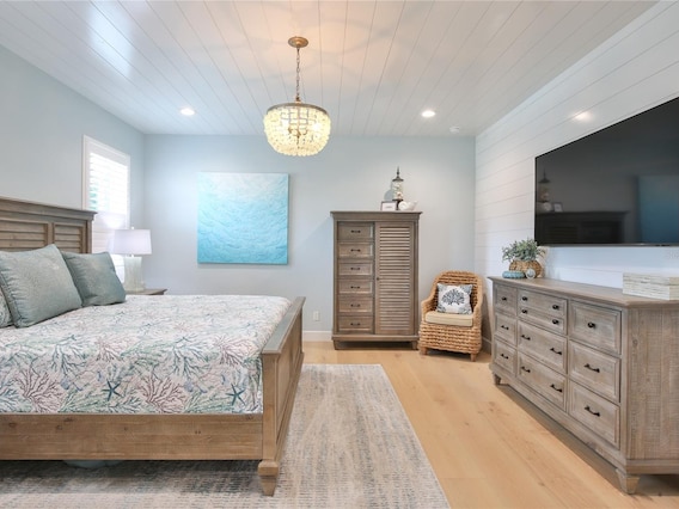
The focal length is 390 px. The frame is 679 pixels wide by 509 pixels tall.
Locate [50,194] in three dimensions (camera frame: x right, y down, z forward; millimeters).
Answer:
(-2422, -507, 3174)

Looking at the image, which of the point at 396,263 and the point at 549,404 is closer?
the point at 549,404

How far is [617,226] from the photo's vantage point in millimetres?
2483

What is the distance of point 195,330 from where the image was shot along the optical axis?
204cm

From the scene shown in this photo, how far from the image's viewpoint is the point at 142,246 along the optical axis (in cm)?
394

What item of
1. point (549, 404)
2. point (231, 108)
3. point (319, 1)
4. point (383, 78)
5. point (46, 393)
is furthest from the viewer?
point (231, 108)

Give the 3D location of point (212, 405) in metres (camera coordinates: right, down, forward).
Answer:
(-0.60, 0.71, 1.82)

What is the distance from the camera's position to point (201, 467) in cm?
206

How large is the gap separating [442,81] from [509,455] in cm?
279

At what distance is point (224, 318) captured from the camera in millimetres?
2379

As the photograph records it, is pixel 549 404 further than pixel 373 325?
No

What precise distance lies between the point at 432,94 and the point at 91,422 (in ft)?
11.5

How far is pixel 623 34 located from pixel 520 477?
8.96ft

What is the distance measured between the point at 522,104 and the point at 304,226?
2714 mm

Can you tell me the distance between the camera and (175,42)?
2.60 metres

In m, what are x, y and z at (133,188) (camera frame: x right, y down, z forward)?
(-2.47, -0.79, 4.56)

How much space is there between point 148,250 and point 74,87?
160 cm

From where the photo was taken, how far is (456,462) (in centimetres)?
220

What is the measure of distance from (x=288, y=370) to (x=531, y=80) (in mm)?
3022

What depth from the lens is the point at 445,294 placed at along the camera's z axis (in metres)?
4.52

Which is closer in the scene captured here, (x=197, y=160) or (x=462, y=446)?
(x=462, y=446)

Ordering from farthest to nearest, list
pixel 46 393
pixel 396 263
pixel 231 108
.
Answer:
pixel 396 263 > pixel 231 108 > pixel 46 393

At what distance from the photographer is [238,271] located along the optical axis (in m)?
4.92
